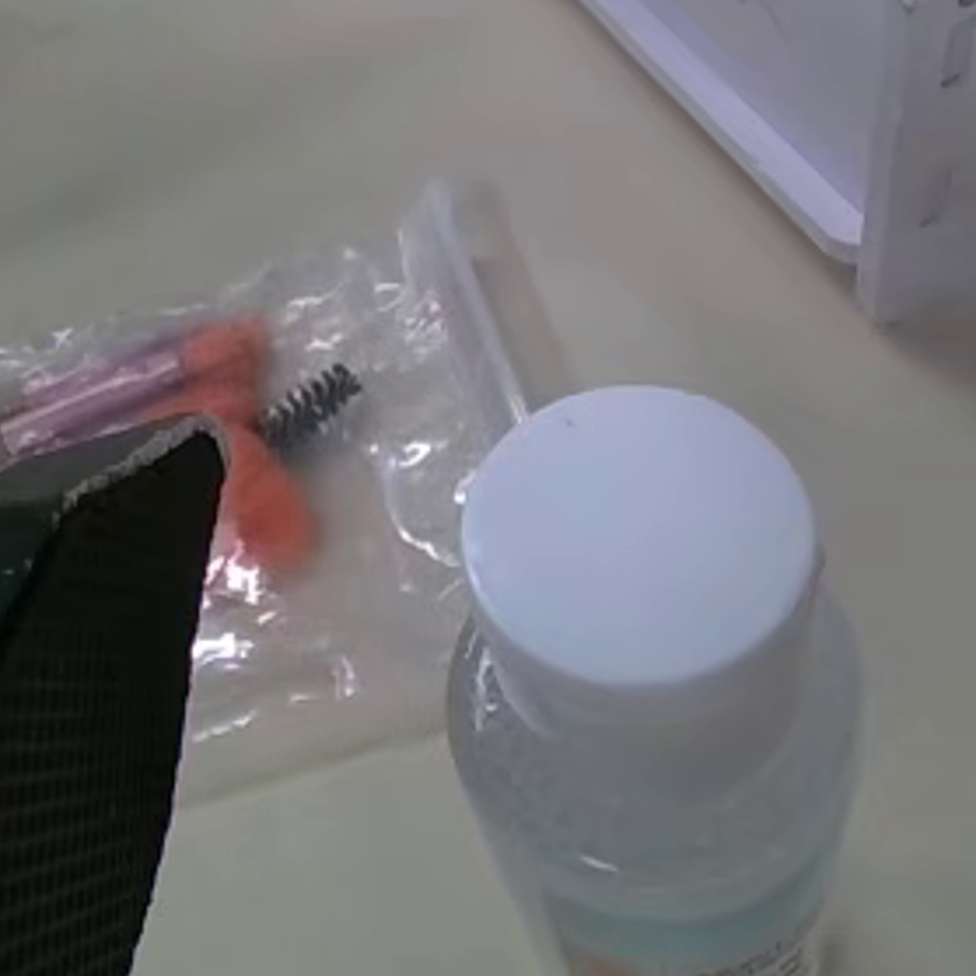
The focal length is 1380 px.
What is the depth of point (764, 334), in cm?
22.0
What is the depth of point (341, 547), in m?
0.200
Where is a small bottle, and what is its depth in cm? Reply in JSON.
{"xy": [655, 673], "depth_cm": 8.2}
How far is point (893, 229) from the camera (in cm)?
20.6
